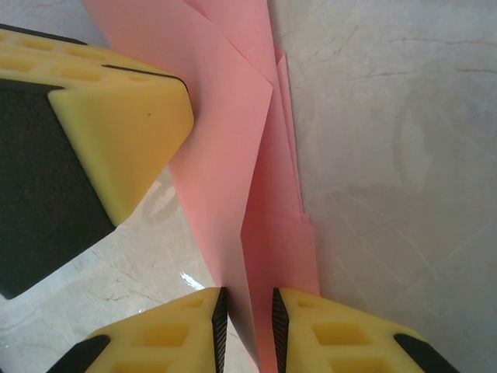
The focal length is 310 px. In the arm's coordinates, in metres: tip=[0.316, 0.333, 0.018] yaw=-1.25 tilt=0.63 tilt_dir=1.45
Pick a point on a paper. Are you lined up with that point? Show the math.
Paper: pixel (235, 171)
Going straight down, the gripper lands at: (257, 295)
Gap right in the picture ≈ -0.007 m
Gap up in the picture ≈ 0.039 m
Picture right, in the arm's axes = (cos(yaw), sin(yaw)) = (cos(-1.25), sin(-1.25)) = (0.315, -0.949)
Picture up, in the arm's axes = (-sin(yaw), cos(yaw)) = (0.949, 0.315)
Move = gap right * picture right + gap up * picture up = -0.007 * (0.315, -0.949) + 0.039 * (0.949, 0.315) = (0.035, 0.019) m
Target = tip + move = (0.316, 0.333) + (0.035, 0.019) = (0.351, 0.352) m
Distance to move = sqrt(0.035^2 + 0.019^2) = 0.040 m
Lined up (within 0.02 m)? 0.040 >= 0.02, so no
